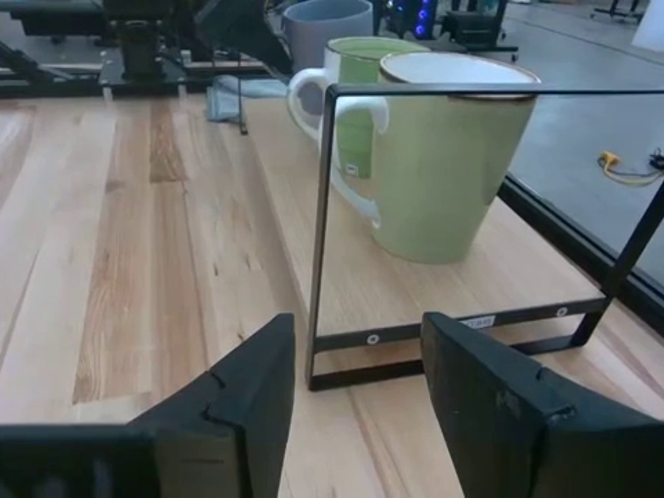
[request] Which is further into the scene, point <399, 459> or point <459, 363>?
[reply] point <399, 459>
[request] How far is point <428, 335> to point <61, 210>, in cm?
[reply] 41.2 cm
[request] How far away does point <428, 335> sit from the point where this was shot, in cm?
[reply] 10.0 cm
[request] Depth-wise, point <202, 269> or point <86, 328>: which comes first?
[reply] point <86, 328>
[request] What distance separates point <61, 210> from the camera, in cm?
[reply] 40.4 cm
